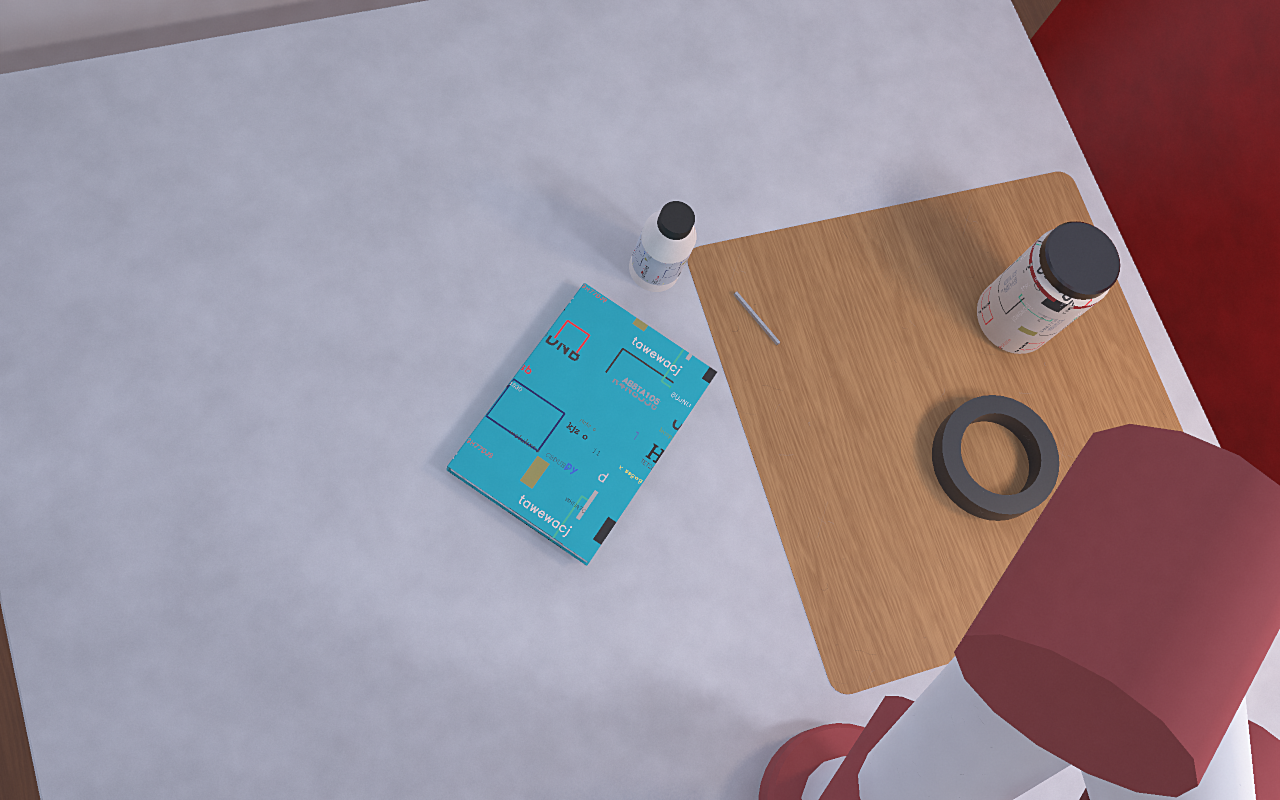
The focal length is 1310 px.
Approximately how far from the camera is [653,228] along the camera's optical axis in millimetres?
1112

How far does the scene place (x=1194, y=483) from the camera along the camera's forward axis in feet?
1.60

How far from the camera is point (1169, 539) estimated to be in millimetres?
477

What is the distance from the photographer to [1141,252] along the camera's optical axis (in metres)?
1.69

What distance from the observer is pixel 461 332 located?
1.14 metres

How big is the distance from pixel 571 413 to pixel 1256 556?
27.59 inches

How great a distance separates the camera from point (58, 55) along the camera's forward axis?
1.21 meters

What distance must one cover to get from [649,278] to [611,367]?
3.50 inches

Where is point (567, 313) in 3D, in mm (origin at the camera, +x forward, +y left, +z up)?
(1148, 63, 76)

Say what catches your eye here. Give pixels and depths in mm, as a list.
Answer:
- book (582, 423): 1117 mm

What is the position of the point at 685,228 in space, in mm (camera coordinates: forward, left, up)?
(1095, -38, 143)

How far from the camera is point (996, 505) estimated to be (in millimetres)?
1151

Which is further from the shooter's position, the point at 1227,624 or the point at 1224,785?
the point at 1224,785

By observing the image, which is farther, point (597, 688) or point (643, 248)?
point (643, 248)

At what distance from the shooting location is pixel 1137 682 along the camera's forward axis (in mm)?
454

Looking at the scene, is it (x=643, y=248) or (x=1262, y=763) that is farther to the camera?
(x=643, y=248)

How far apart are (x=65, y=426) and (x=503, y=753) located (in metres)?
0.44

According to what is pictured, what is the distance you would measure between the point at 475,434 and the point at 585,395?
0.10m
